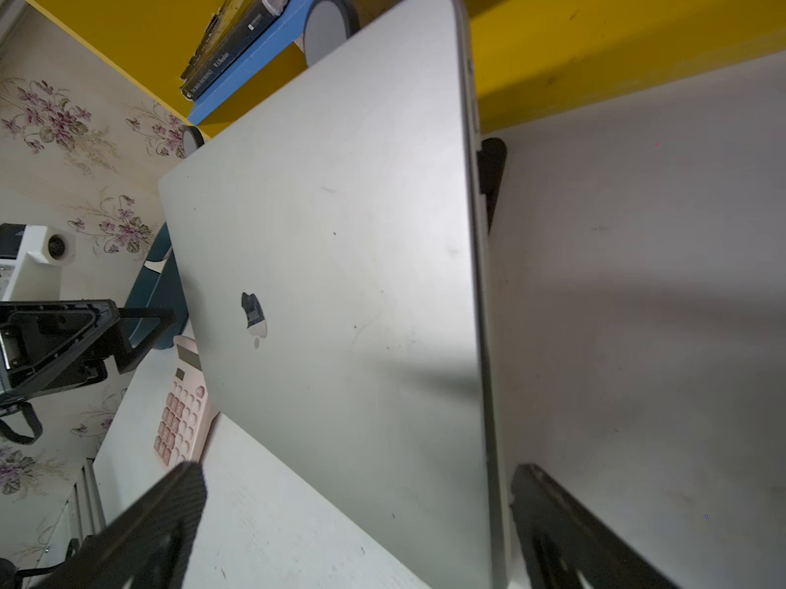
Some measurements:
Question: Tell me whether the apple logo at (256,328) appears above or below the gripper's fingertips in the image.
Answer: Above

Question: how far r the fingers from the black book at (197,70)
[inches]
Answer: Approx. 16.2 inches

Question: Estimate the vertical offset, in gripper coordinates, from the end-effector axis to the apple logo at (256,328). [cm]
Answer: Down by 2.9 centimeters

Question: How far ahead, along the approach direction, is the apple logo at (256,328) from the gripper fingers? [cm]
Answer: Approx. 12.2 centimeters

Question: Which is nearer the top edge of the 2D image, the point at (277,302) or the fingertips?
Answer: The point at (277,302)

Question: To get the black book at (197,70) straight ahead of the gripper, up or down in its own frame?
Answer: Up

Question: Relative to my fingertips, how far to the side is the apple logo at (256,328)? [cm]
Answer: Left by 6.3 centimeters

